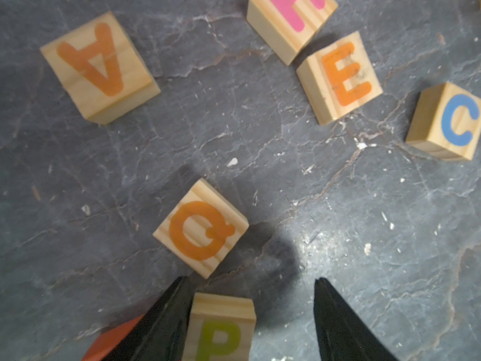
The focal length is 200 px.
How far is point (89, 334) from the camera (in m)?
0.095
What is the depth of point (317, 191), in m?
0.108
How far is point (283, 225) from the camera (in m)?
0.106
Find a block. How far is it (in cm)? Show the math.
Location: (99, 67)
Edges: (66, 91), (135, 48)
Apparent span = sqrt((135 - 66)^2 + (91 - 48)^2) = 81 px
Actual span: about 3.1 cm
Distance from the camera = focal length * actual span / apparent span = 200 * 3.1 / 81 = 7.7 cm
